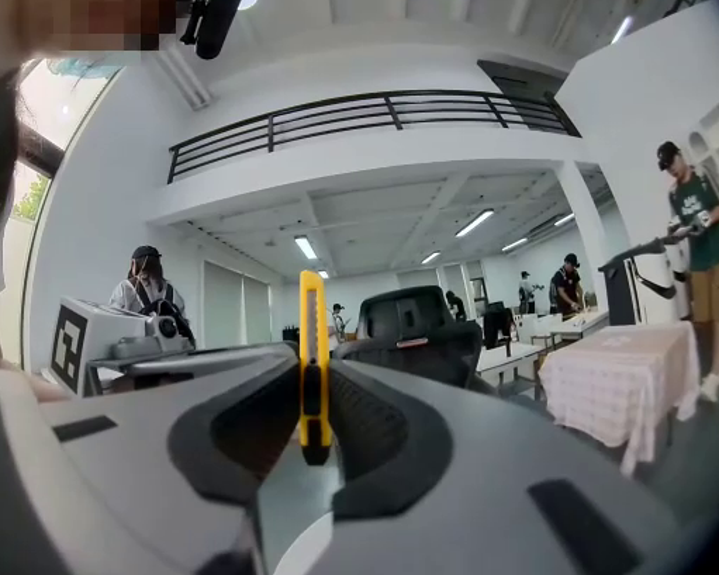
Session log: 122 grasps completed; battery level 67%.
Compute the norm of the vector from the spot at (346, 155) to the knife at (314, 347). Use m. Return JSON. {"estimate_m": 2.18}
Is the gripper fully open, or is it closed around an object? The gripper is closed around an object.
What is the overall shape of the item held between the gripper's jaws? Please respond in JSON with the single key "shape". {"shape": "long and narrow"}
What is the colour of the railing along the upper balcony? Black
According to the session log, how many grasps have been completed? A total of 122 grasps have been completed.
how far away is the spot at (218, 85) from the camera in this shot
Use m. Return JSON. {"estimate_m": 1.99}
